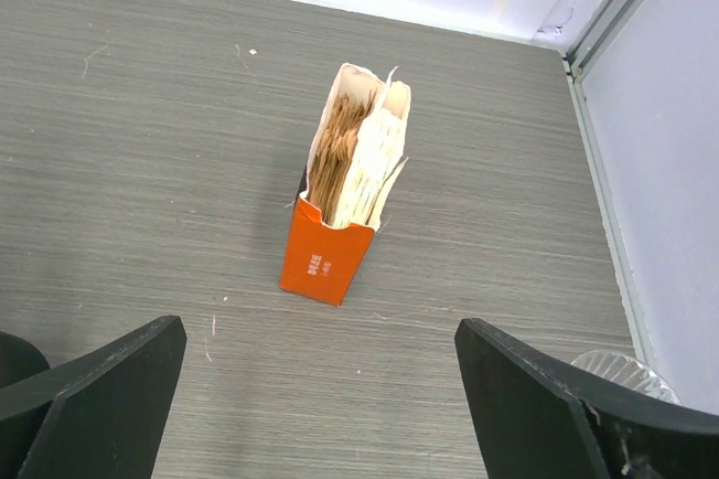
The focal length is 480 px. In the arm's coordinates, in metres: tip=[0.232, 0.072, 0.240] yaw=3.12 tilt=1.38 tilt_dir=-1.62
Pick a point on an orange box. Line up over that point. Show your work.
Orange box: at (326, 248)
Spot straight below the gripper: (278, 447)
Offset right in the image ≈ 0.022 m
Offset up in the image ≈ 0.113 m
Image right, in the arm's axes = (cos(yaw), sin(yaw)) = (cos(3.12), sin(3.12)) = (-1.000, 0.022)
Image up, in the arm's axes = (-sin(yaw), cos(yaw)) = (-0.022, -1.000)
Move = offset right × image right + offset up × image up = 0.022 × (-1.000, 0.022) + 0.113 × (-0.022, -1.000) = (-0.024, -0.113) m
Goal = tip + move = (0.232, 0.072) + (-0.024, -0.113) = (0.208, -0.041) m
Distance to move = √((-0.024)² + (-0.113)²) = 0.116 m
Lined up before moving (within 0.02 m)? 0.116 ≥ 0.02, so no
